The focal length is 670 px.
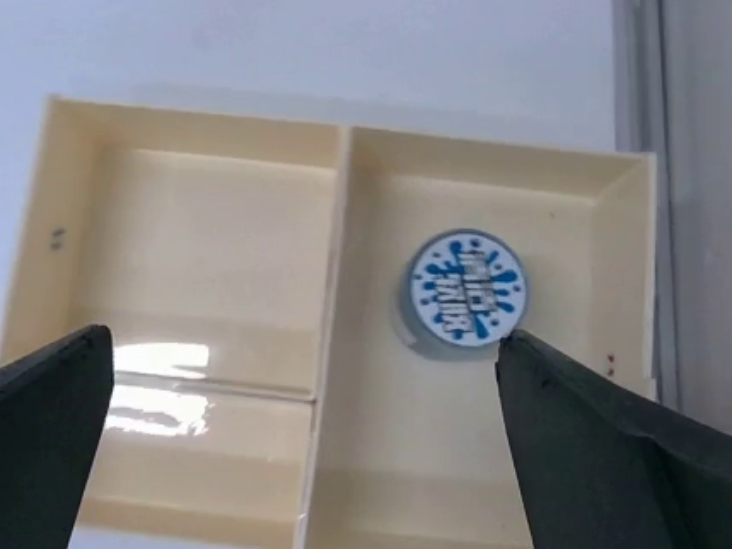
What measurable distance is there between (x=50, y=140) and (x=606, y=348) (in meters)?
0.333

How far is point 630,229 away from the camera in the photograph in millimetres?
373

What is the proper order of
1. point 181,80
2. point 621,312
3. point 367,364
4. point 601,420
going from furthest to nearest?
1. point 181,80
2. point 367,364
3. point 621,312
4. point 601,420

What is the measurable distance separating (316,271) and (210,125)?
109mm

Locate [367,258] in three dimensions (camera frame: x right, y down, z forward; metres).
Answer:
(0.001, -0.010, 0.417)

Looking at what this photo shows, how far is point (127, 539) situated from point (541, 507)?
1.094 feet

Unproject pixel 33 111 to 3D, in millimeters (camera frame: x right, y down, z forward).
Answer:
(-220, -108, 426)

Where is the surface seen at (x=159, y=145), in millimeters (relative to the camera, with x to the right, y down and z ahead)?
(-130, -81, 412)

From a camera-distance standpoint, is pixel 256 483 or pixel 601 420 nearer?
pixel 601 420

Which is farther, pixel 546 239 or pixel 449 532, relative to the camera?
pixel 546 239

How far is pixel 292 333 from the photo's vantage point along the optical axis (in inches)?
16.02

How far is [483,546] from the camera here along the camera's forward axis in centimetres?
39.1

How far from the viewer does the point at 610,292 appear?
39.3 cm

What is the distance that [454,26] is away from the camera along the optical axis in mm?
450

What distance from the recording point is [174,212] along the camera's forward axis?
41.6 centimetres

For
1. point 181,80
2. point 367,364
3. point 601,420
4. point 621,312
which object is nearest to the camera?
point 601,420

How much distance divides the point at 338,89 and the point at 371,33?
4.6 centimetres

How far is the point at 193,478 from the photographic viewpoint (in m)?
0.390

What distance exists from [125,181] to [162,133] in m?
0.048

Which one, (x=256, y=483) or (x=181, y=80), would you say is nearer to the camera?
(x=256, y=483)

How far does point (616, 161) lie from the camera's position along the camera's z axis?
369 mm

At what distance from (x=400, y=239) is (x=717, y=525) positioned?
357mm

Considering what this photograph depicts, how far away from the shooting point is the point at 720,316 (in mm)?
410
